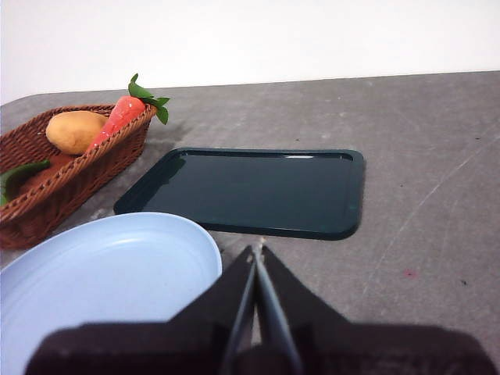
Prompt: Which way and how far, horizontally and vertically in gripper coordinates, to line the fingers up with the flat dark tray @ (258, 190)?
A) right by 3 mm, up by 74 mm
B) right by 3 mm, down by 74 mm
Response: B

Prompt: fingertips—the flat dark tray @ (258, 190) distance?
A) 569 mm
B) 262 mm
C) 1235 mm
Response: B

